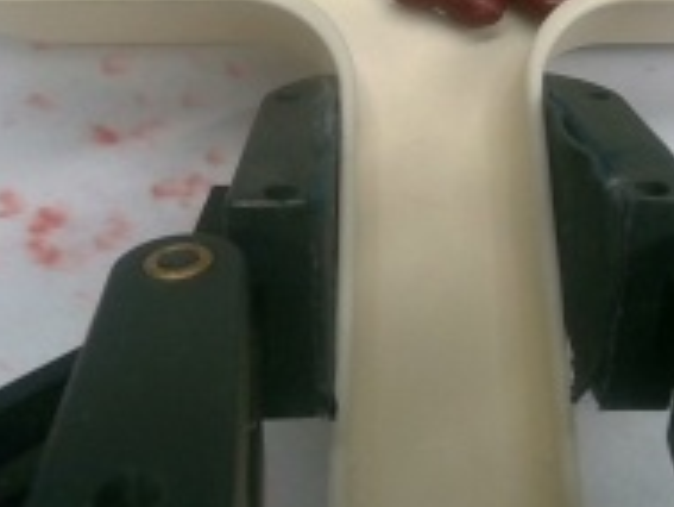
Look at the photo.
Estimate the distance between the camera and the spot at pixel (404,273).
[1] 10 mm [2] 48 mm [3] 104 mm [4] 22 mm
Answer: [3] 104 mm
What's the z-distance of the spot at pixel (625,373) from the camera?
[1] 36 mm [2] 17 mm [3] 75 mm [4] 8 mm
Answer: [3] 75 mm
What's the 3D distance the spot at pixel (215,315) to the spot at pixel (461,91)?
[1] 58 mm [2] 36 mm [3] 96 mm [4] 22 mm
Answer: [1] 58 mm
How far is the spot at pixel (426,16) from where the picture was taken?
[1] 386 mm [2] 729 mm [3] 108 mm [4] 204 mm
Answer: [3] 108 mm
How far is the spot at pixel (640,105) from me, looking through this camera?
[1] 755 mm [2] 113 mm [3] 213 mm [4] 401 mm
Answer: [2] 113 mm
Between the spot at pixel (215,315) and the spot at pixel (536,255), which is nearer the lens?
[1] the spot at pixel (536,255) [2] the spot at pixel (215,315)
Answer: [2] the spot at pixel (215,315)
